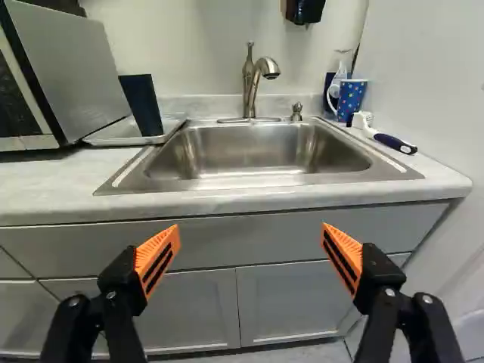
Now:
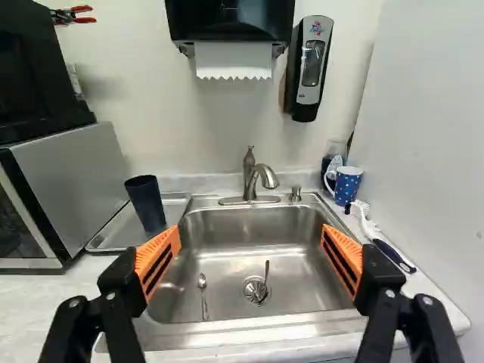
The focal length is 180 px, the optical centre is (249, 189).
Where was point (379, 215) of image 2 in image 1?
[381, 121]
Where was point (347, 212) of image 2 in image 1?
[349, 125]
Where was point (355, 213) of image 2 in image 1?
[358, 125]
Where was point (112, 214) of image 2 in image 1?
[109, 122]
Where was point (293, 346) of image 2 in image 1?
[291, 191]
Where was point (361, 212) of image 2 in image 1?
[363, 121]
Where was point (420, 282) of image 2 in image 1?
[420, 160]
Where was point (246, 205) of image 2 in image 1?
[245, 123]
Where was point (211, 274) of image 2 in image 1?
hidden
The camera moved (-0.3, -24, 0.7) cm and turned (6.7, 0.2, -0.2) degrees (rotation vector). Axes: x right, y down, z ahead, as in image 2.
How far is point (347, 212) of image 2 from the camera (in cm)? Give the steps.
Match in image 1: (349, 125)
Lens distortion: small
Without the rotation = (349, 125) rotated by (-6.7, -0.2, 0.2) degrees = (345, 148)
Shift in y = 148 − 212 = -64 px
Pixels from centre = 148 − 189 = -41 px
Depth = (focal length × move down − pixels from centre × move ahead) / shift = (180 × (-24) − (-41) × 0.7) / (-64) = (-4320 − (-28.7)) / (-64) = -4291.3 / (-64) = 67.1 cm
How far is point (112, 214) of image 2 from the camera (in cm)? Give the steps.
Match in image 1: (109, 122)
Lens distortion: small
Without the rotation = (109, 122) rotated by (-6.7, -0.2, 0.2) degrees = (113, 144)
Shift in y = 144 − 214 = -70 px
Pixels from centre = 144 − 189 = -45 px
Depth = (focal length × move down − pixels from centre × move ahead) / shift = (180 × (-24) − (-45) × 0.7) / (-70) = (-4320 − (-31.5)) / (-70) = -4288.5 / (-70) = 61.3 cm
